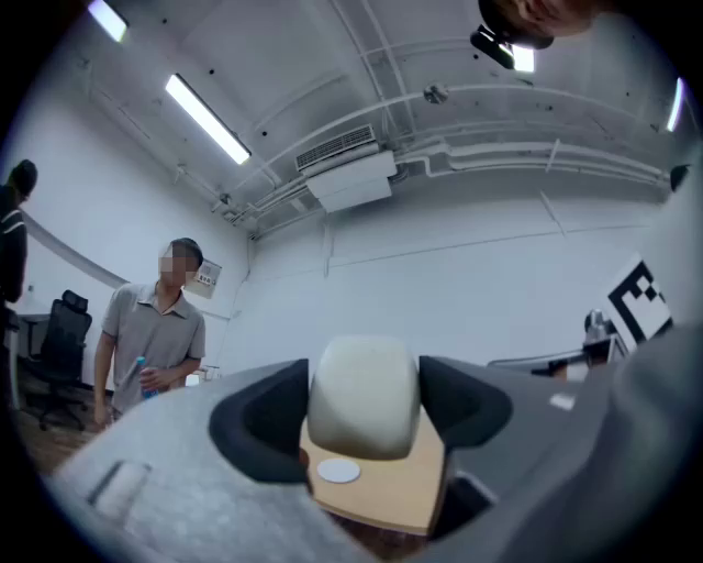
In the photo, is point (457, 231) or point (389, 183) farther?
point (389, 183)

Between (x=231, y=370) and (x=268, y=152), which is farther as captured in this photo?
(x=231, y=370)

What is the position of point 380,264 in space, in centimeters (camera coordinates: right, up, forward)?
(23.2, 14.4, 154.1)

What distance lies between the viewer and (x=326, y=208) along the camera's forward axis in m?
1.802

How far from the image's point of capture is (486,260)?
115.3cm

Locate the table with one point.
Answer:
(385, 489)

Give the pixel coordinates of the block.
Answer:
(365, 397)

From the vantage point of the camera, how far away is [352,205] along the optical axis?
1.745 m

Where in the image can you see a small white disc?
(338, 472)

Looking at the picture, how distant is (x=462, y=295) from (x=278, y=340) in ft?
6.005

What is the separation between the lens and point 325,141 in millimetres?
1226

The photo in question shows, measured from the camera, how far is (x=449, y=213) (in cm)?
145.4

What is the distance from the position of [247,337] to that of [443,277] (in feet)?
7.675

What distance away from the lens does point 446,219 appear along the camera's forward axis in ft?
4.745

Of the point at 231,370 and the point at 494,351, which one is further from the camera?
the point at 231,370

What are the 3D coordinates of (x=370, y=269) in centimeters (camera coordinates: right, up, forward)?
(14.1, 9.3, 155.9)

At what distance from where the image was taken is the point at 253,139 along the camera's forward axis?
135.3cm

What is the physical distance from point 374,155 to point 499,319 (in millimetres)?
1651

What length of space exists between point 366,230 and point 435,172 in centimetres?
90.5

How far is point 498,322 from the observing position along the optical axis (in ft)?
3.135
